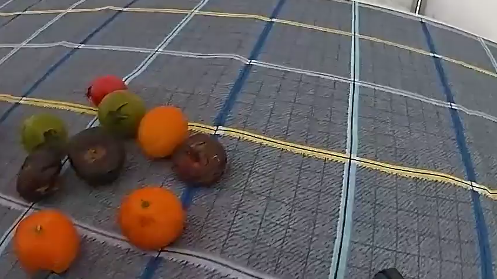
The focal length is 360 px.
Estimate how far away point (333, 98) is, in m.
0.303
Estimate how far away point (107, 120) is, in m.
0.257
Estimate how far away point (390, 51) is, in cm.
36.4
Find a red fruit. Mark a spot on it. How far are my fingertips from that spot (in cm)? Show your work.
Where the fingertips would meet: pixel (218, 266), depth: about 12.9 cm
Red fruit: pixel (103, 85), depth: about 28.6 cm
Ahead = object depth - fingertip depth = 28.6 - 12.9 = 15.7 cm
Right of the fingertips: about -9.5 cm
Down from the fingertips: about -10.5 cm
Distance = sqrt(ahead^2 + right^2 + down^2) = sqrt(15.7^2 + (-9.5)^2 + (-10.5)^2) = 21.1 cm
